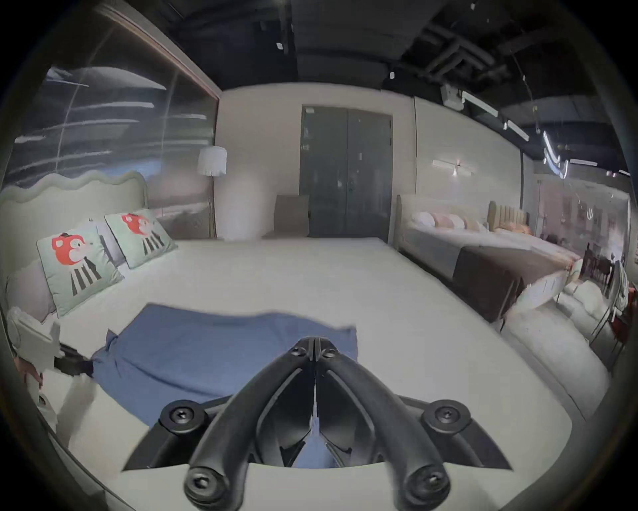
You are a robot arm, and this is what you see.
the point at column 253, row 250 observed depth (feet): 3
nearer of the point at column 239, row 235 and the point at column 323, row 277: point at column 323, row 277
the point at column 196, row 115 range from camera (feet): 6
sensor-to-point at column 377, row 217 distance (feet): 9
